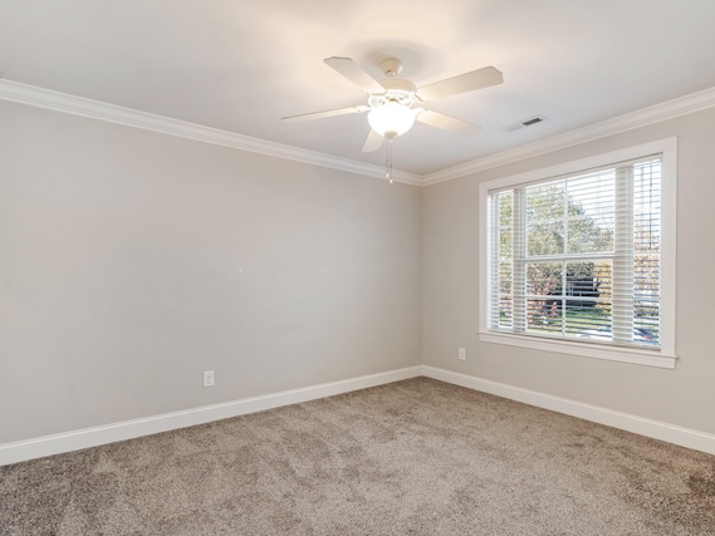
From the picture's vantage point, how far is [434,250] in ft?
15.5

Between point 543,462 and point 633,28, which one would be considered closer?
point 633,28

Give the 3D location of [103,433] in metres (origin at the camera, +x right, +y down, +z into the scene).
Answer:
(-1.80, 1.18, 2.90)

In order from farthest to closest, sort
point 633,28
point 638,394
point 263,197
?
point 263,197 → point 638,394 → point 633,28

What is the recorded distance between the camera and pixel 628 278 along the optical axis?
3.11 metres

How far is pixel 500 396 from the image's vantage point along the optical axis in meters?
3.94

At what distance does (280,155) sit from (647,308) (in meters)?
3.32

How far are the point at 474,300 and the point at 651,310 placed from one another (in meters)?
1.59

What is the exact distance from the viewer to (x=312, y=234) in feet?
13.0

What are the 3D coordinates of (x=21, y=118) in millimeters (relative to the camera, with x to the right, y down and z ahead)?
(-2194, -979, 2677)

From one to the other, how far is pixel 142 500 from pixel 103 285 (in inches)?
59.2

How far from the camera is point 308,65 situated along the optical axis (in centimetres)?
232

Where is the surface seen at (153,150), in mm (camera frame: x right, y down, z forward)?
(-1569, -912, 3137)

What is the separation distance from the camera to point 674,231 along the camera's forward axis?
111 inches

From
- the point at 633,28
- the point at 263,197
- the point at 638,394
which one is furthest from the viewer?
the point at 263,197

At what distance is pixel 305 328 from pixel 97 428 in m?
1.78

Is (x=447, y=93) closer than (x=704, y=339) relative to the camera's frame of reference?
Yes

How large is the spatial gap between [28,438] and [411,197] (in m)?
4.03

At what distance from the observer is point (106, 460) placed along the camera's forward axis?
8.70 ft

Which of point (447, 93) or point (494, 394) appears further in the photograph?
point (494, 394)

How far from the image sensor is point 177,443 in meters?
2.91

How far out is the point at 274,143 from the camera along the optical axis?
367 cm

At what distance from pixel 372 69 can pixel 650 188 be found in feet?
7.54
